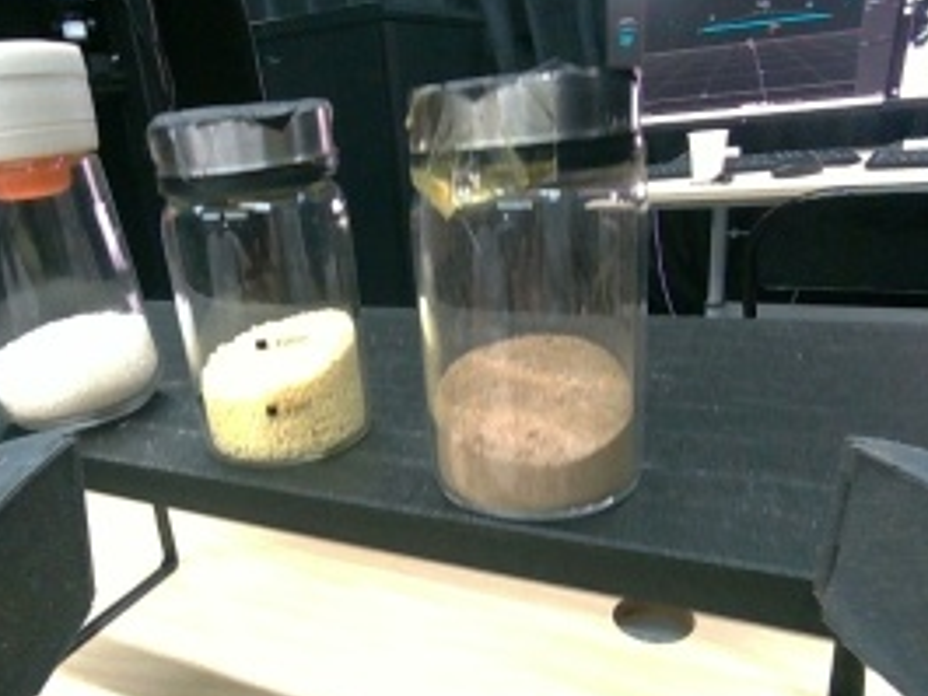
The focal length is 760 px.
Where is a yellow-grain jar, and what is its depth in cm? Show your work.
Location: (274, 281)
Edge pixels: (238, 105), (289, 461)
Span in the image = √((289 − 238)² + (461 − 105)²) = 360 px
Actual span ≈ 10.5 cm
Depth = focal length × actual span / span in the image = 760 × 10.5 / 360 = 22.2 cm
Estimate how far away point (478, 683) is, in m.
0.447
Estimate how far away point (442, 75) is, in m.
1.827
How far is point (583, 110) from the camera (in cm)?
15.9
